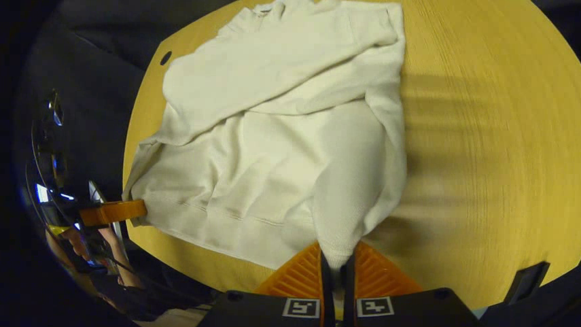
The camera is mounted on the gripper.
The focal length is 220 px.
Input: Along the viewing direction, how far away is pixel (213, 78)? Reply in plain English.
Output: The camera is 360 mm from pixel (213, 78).
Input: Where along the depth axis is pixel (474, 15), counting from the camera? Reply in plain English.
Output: The depth is 178 mm.
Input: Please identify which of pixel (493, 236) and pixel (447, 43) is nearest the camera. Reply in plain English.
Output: Pixel (493, 236), by the look of it.
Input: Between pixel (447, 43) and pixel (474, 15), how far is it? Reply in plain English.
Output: That's roughly 118 mm.
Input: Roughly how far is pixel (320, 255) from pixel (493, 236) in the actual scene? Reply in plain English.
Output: Around 213 mm.
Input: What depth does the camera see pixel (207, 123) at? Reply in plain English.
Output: Roughly 336 mm.
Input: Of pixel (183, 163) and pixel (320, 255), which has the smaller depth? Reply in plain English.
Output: Pixel (320, 255) is closest.
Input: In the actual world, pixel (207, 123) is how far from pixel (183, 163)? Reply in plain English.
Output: I'd say 99 mm.
